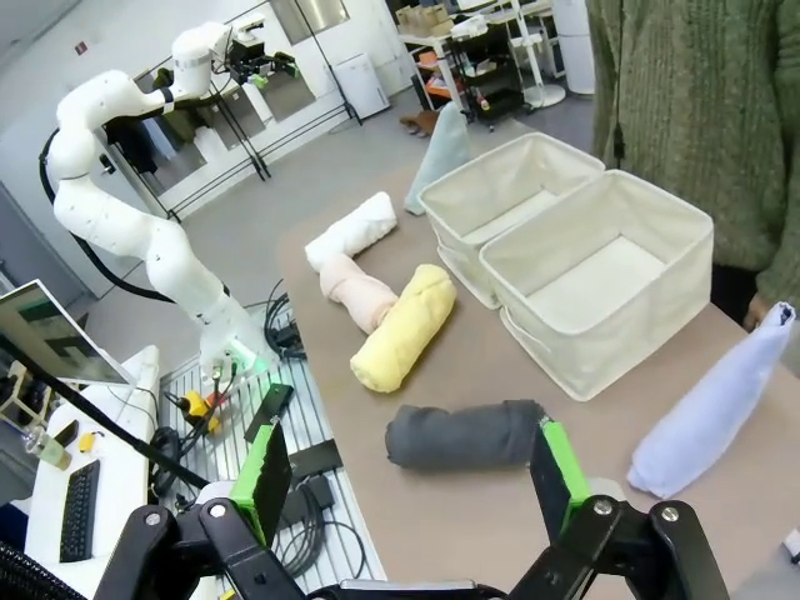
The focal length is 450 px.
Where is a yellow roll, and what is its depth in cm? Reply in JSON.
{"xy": [395, 344], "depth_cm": 67.1}
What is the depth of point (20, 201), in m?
3.376
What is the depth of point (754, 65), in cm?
38.9
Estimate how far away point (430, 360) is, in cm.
71.5
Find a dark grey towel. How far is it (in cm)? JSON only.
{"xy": [493, 434], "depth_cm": 50.9}
